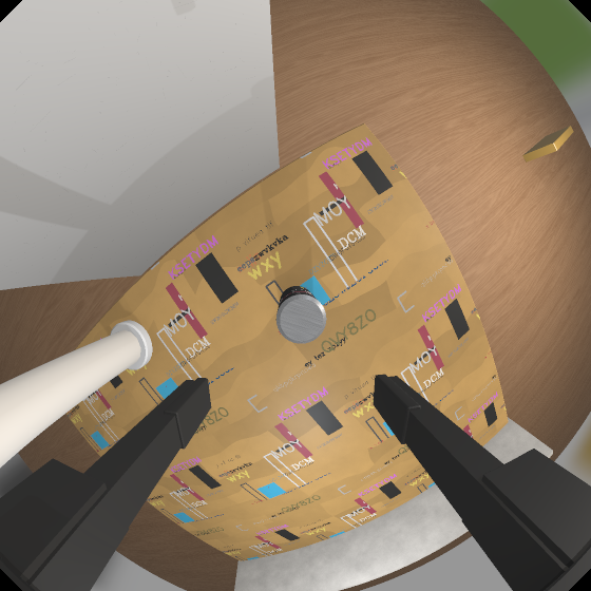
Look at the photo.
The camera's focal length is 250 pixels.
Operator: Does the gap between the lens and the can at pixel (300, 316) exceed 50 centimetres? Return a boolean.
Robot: False
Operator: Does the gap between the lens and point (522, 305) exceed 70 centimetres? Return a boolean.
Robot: True
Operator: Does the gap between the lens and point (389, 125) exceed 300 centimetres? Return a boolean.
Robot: False
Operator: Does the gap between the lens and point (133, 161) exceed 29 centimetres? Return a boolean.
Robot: True
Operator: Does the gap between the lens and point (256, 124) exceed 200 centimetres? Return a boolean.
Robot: False
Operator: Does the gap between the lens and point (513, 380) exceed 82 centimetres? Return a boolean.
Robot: True
